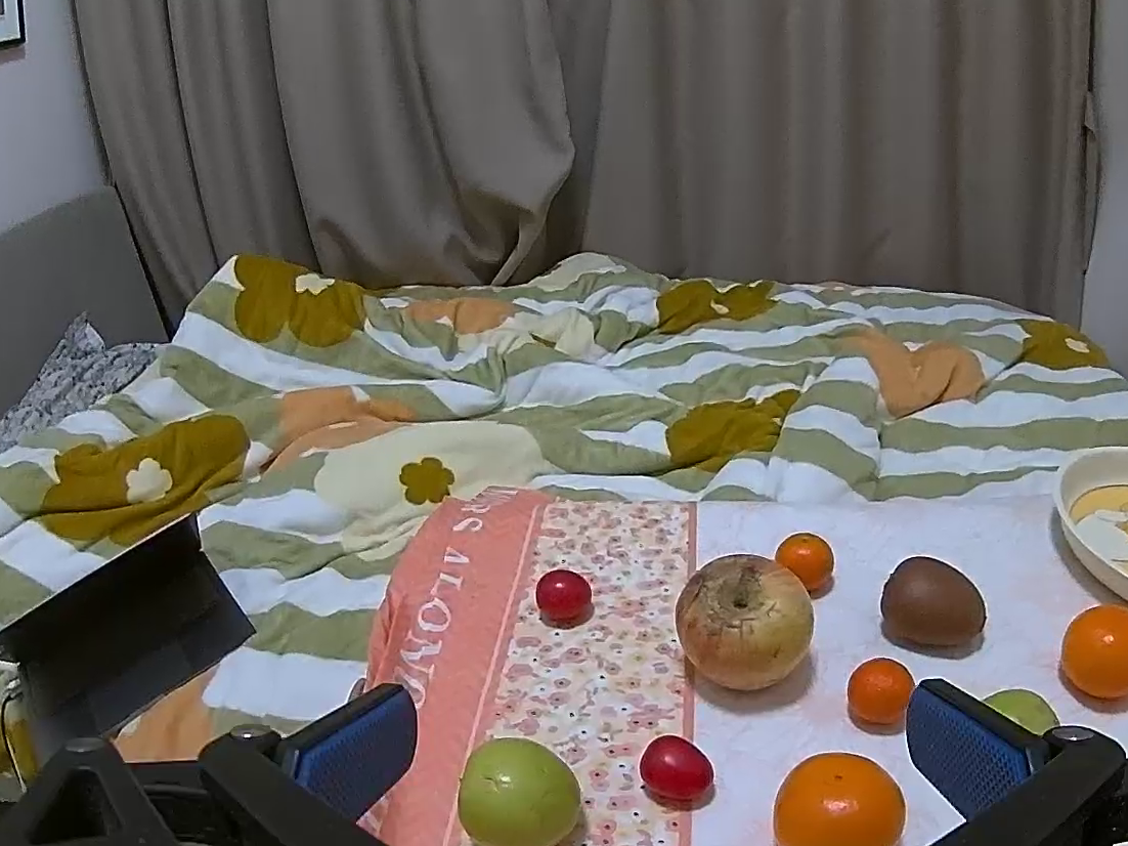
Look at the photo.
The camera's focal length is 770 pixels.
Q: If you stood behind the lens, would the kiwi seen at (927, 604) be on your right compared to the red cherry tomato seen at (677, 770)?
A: yes
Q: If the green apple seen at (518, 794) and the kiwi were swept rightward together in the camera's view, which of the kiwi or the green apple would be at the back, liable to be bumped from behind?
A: the green apple
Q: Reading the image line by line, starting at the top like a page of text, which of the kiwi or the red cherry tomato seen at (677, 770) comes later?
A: the red cherry tomato
